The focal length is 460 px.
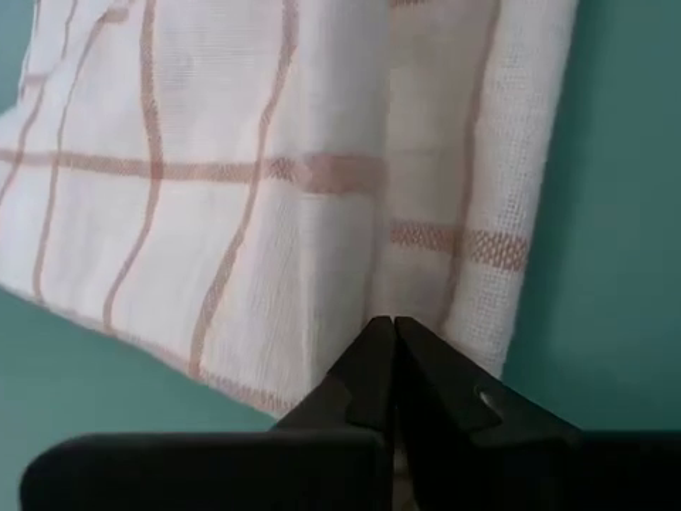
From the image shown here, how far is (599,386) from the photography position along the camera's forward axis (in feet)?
0.31

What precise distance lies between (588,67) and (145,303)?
14.2 centimetres

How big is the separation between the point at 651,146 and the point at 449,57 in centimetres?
5.1

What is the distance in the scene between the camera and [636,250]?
95 millimetres

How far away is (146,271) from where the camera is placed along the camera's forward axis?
0.15 m

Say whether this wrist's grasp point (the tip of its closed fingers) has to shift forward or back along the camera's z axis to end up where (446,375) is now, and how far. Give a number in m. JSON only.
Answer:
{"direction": "back", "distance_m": 0.035}

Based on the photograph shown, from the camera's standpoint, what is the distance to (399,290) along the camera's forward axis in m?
0.11

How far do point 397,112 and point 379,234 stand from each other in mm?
34

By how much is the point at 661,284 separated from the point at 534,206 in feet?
0.10

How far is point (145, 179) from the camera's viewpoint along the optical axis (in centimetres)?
16.4

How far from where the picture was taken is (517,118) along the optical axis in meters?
0.10

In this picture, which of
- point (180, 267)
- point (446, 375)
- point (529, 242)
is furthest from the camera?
point (180, 267)

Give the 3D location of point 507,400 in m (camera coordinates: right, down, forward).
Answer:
(0.024, 0.021, 0.066)

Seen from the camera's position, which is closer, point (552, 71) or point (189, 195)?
point (552, 71)

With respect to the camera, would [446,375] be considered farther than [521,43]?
No

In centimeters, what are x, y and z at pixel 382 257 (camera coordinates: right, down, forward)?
(1.0, 0.1, 11.4)

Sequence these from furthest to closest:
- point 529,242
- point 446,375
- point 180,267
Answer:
point 180,267, point 529,242, point 446,375

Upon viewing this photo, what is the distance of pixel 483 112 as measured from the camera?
0.356 ft

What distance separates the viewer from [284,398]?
116 mm

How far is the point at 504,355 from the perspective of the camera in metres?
0.10

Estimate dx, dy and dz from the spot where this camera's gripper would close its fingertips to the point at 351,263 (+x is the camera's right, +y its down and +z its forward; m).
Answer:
(-0.010, -0.018, 0.001)

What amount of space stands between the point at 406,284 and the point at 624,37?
0.08 metres

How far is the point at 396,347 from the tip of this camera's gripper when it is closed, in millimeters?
19

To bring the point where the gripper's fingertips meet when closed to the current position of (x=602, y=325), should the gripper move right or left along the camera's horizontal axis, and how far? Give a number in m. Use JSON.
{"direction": "right", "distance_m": 0.044}

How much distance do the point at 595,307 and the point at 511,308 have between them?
1.7cm

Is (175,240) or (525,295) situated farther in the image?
(175,240)

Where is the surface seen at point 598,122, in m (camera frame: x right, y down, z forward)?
(0.058, -0.030, 0.103)
